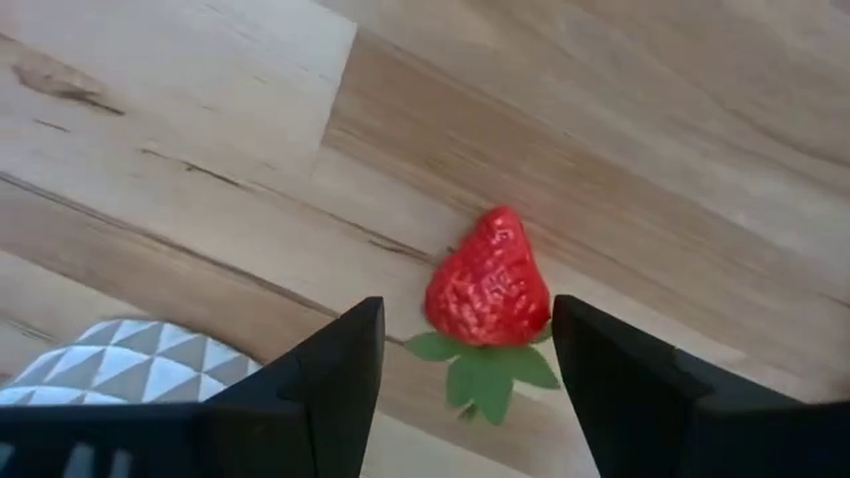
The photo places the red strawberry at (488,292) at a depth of 11 cm.
